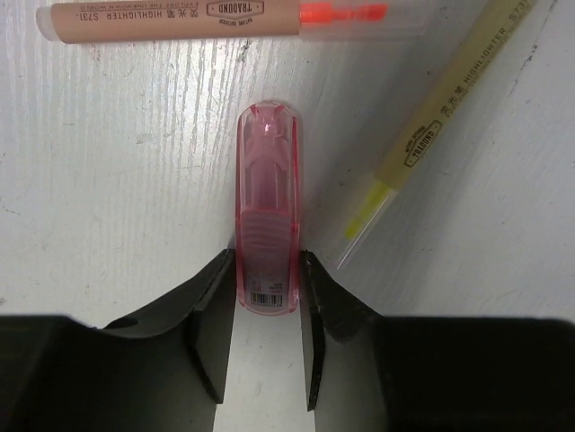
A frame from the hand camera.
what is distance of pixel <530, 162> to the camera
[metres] 0.129 metres
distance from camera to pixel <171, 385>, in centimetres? 7.0 centimetres
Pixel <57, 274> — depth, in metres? 0.158 metres
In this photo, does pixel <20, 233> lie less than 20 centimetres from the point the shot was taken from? yes
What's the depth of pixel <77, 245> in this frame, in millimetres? 151 millimetres
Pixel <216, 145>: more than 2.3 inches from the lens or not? yes
